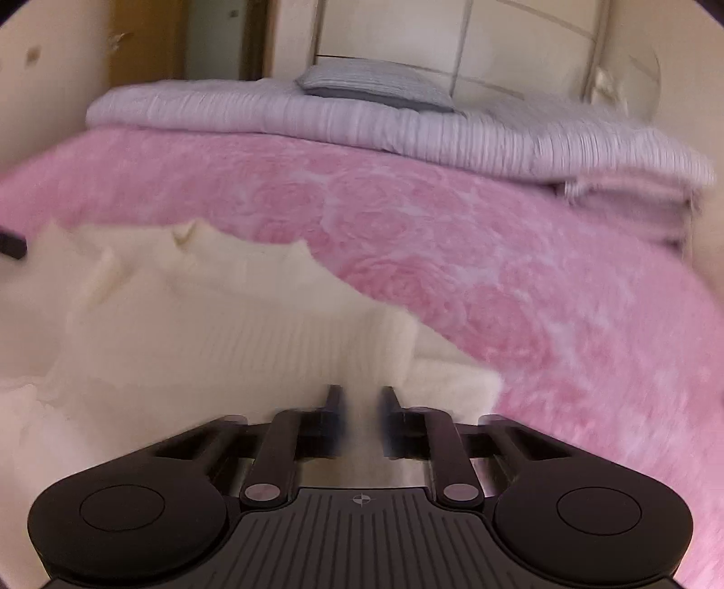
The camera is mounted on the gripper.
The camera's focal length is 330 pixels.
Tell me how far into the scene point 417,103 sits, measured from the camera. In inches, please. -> 25.8 inches.
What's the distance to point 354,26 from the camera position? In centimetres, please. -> 137.8 centimetres.
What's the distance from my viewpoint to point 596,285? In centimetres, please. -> 35.6 centimetres.
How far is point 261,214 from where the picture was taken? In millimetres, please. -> 378 millimetres.
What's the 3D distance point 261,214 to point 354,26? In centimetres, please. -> 181.9 centimetres.
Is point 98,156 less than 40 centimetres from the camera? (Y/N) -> N.
